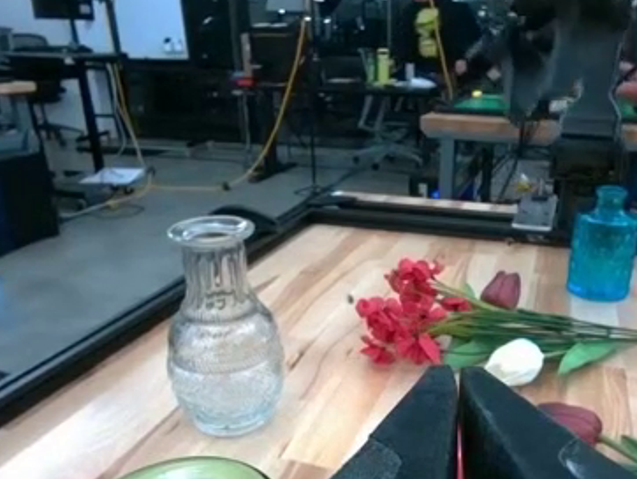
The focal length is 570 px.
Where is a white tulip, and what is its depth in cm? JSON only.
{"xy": [516, 360], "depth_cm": 41.5}
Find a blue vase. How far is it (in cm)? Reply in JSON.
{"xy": [606, 228], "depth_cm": 54.7}
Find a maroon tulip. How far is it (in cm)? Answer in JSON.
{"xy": [505, 287], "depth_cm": 51.8}
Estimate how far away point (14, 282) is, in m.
2.75
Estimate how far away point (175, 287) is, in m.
0.56
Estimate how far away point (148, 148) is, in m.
5.26
